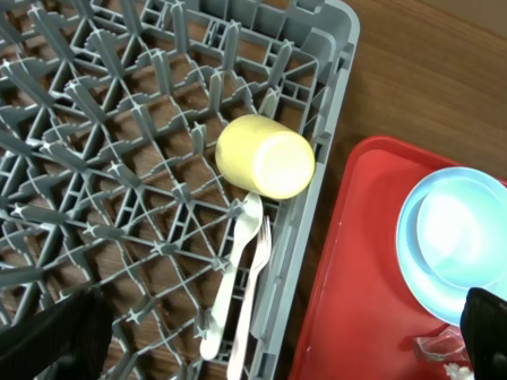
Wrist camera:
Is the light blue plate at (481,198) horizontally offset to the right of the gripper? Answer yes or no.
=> yes
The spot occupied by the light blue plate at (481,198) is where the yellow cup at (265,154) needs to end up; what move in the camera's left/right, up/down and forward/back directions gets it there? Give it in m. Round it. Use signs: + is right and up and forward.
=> 0.25, -0.04, 0.15
